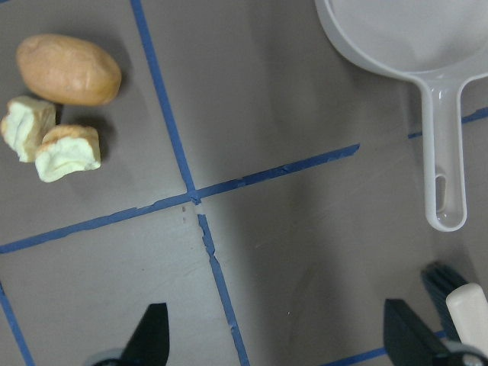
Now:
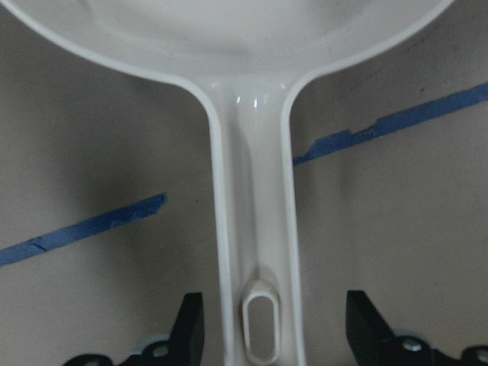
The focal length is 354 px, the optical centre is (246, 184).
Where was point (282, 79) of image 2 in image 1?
[448, 82]
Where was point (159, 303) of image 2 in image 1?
[346, 208]
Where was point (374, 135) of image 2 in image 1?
[474, 118]
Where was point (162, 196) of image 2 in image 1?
[357, 145]
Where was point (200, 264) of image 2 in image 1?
[372, 186]
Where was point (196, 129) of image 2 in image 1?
[381, 109]
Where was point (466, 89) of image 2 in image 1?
out of view
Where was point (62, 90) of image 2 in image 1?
[317, 85]
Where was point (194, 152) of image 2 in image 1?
[378, 122]
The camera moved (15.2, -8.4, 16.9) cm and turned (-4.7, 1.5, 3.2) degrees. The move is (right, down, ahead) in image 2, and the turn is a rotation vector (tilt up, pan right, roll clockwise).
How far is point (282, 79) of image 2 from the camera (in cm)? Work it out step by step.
Match in image 1: (448, 82)
Lens distortion: small
Without the rotation = (448, 82) rotated by (4.7, -1.5, -3.2) degrees = (435, 40)
Parallax in x = 435 - 282 = 153 px
Pixels from centre = 435 - 246 = 189 px
Depth = (focal length · move right - pixels from centre · move ahead) / parallax = (354 · 15.2 - 189 · 16.9) / 153 = (5380.8 - 3194.1) / 153 = 2186.7 / 153 = 14.3 cm
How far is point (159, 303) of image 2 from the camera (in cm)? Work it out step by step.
Match in image 1: (346, 208)
Lens distortion: small
Without the rotation = (346, 208) rotated by (4.7, -1.5, -3.2) degrees = (336, 174)
Parallax in x = 336 - 159 = 177 px
Pixels from centre = 336 - 246 = 90 px
Depth = (focal length · move right - pixels from centre · move ahead) / parallax = (354 · 15.2 - 90 · 16.9) / 177 = (5380.8 - 1521) / 177 = 3859.8 / 177 = 21.8 cm
